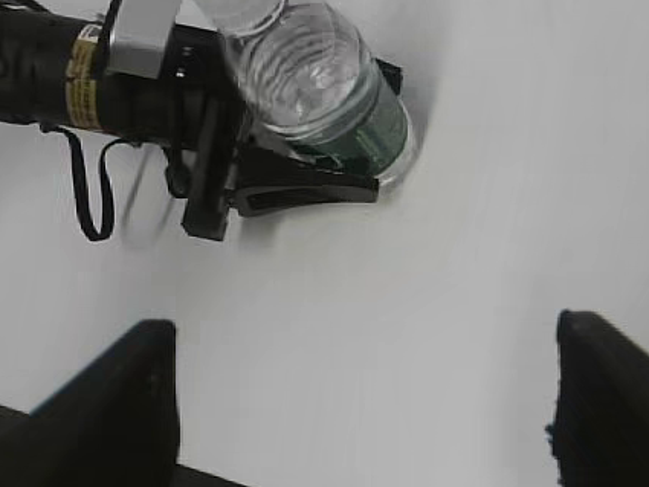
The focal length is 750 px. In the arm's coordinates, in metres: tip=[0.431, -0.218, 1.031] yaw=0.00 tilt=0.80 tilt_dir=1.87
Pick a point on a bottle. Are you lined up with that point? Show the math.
Bottle: pixel (318, 89)
Where the gripper would land if lowered straight down: (517, 437)
Error right in the picture ≈ -0.061 m
Error up in the picture ≈ 0.137 m
Picture right, in the arm's axes = (cos(yaw), sin(yaw)) = (cos(0.00), sin(0.00)) = (1.000, 0.000)
Picture up, in the arm's axes = (-sin(yaw), cos(yaw)) = (0.000, 1.000)
Move = error right · picture right + error up · picture up = -0.061 · (1.000, 0.000) + 0.137 · (0.000, 1.000) = (-0.061, 0.137) m
Target = tip + move = (0.431, -0.218) + (-0.061, 0.137) = (0.370, -0.081) m
Length of the move = √((-0.061)² + 0.137²) = 0.150 m
Lined up (within 0.02 m)? 0.150 ≥ 0.02, so no
